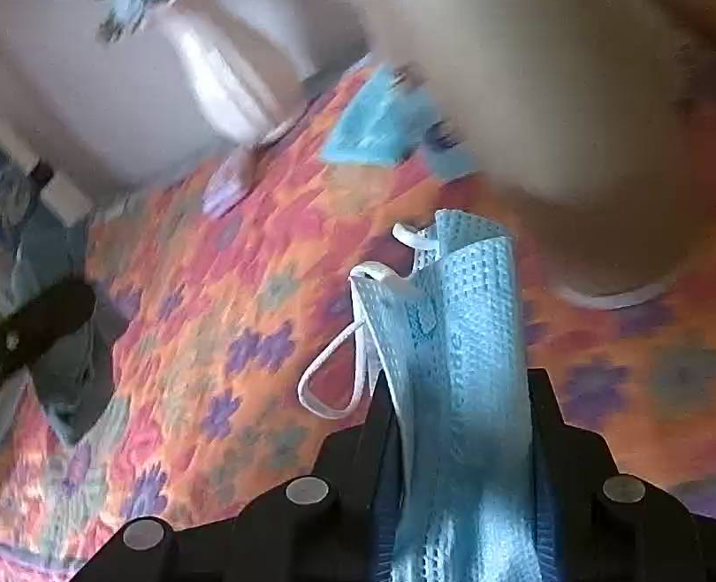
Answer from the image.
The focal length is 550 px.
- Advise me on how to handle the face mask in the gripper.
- Grip it gently and keep the ear loops from snagging so the thin material doesn't tear.
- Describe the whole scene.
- A black gripper holds a folded light blue face mask with white ear loops above a quilted floral cover in orange, pink and purple. Behind it are more light blue items, a blurry beige rounded object and a pale vase-like shape near a light wall. Bluish-grey fabric and a dark strap-like object are at the left edge.
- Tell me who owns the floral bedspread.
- I can't tell who owns the floral bedspread from a photo.
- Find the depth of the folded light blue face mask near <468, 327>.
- approximately 11.0 cm
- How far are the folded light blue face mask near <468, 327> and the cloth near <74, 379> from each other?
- approximately 16.2 cm
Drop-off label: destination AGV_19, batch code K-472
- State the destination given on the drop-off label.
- The destination on the label is AGV_19.
